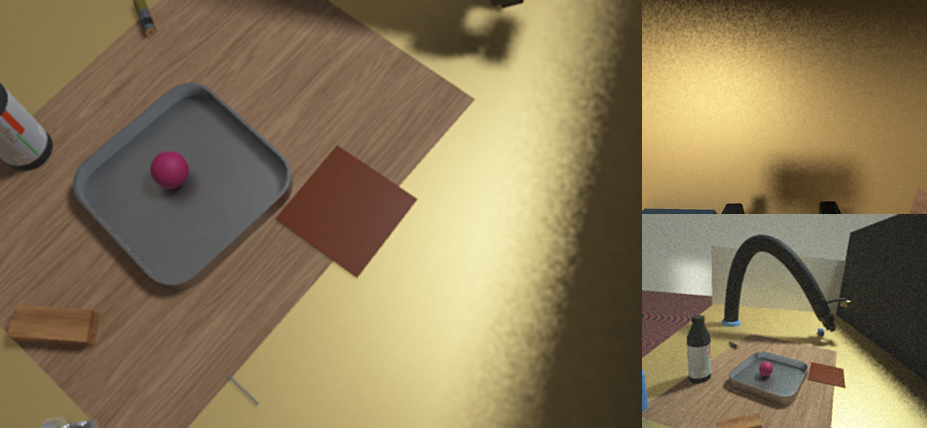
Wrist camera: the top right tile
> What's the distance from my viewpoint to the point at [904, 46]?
~17.2 centimetres
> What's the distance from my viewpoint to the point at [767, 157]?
~15.6 centimetres
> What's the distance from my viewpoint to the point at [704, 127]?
~15.3 centimetres
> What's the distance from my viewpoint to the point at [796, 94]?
~16.1 centimetres
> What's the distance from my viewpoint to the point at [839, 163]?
~16.2 centimetres
